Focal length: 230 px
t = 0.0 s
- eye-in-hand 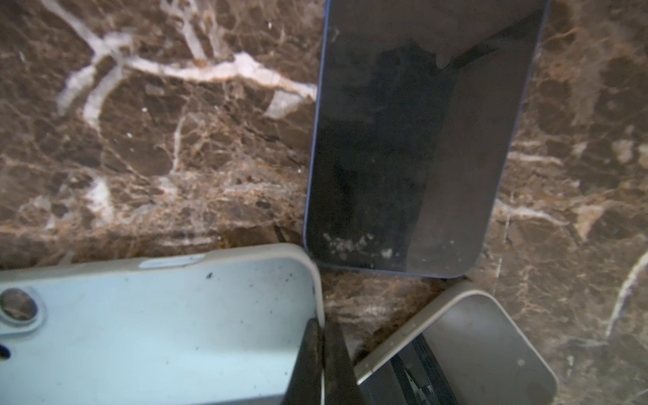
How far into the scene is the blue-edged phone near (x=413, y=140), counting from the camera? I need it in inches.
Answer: 3.1 inches.
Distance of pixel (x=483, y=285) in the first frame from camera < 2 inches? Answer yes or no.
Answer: no
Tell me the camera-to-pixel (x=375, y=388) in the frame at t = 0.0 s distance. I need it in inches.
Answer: Its depth is about 3.9 inches.
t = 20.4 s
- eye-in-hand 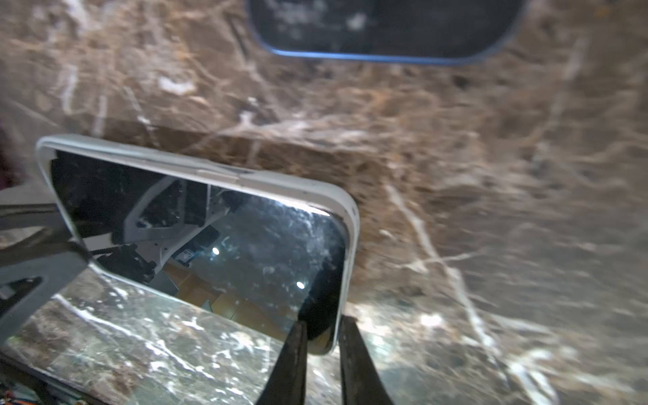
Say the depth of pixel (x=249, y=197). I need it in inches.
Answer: 3.2 inches or so.
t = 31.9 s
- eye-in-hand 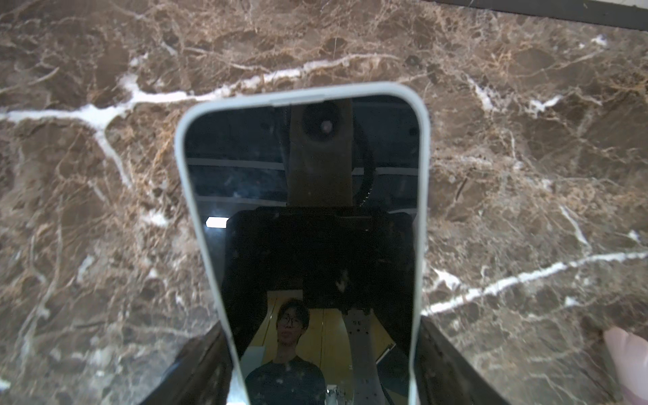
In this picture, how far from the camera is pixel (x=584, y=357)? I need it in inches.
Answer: 6.4 inches.
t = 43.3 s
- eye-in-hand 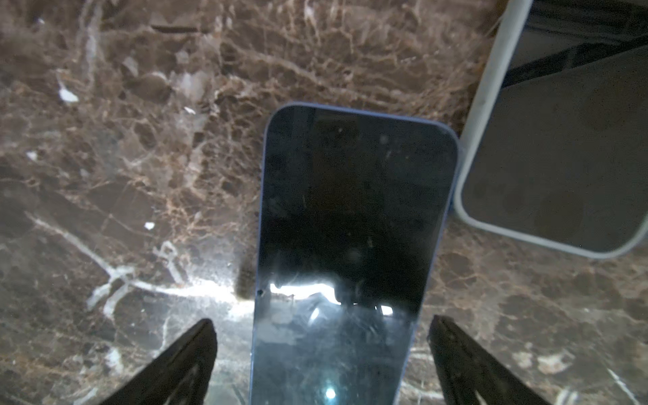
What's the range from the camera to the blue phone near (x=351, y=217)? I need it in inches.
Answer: The depth is 3.5 inches.
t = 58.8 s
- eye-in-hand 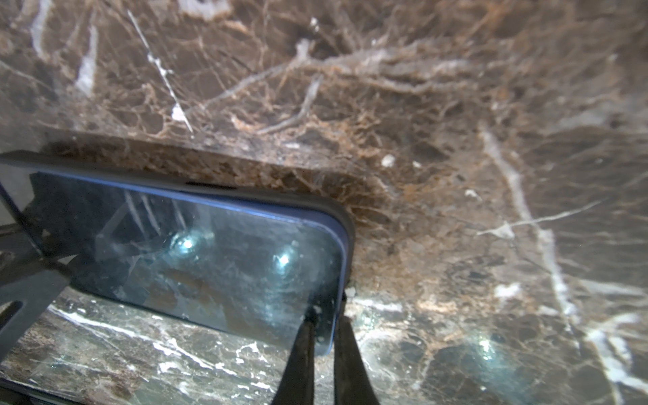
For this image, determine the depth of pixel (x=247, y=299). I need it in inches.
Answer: 3.9 inches or so.
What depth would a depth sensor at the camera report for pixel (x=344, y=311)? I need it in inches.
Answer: I'd say 4.2 inches.
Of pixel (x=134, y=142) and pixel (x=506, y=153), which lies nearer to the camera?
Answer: Pixel (x=506, y=153) sits closer.
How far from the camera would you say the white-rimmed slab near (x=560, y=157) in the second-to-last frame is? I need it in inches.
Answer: The white-rimmed slab near (x=560, y=157) in the second-to-last frame sits about 3.2 inches away.
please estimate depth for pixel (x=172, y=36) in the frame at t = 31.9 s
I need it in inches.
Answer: Estimated at 5.6 inches.
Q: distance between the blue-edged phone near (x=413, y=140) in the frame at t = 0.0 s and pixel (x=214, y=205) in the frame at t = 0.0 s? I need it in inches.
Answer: Roughly 3.0 inches.
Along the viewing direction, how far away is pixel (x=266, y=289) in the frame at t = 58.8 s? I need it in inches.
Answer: That's 3.7 inches.
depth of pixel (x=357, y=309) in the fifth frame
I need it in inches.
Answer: 4.1 inches or so.
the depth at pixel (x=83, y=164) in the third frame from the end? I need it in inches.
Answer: Looks like 5.3 inches.
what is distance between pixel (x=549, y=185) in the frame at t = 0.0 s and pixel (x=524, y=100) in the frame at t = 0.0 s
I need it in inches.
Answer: Around 1.4 inches, point to point.
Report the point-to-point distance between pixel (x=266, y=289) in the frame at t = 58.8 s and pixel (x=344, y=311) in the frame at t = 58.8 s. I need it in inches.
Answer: I get 1.5 inches.
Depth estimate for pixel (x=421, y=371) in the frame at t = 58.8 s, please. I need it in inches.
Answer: 4.6 inches, roughly.
